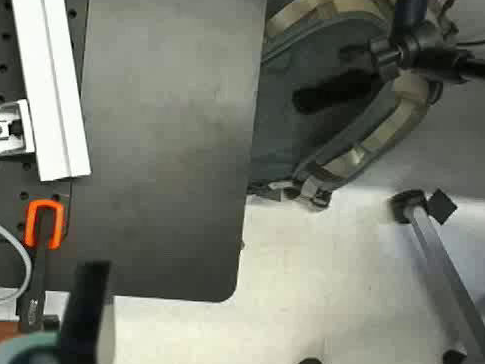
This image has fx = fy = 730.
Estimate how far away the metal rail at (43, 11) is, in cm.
52.3
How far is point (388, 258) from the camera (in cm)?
148.6
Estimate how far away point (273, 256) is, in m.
1.431
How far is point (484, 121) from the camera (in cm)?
151.5
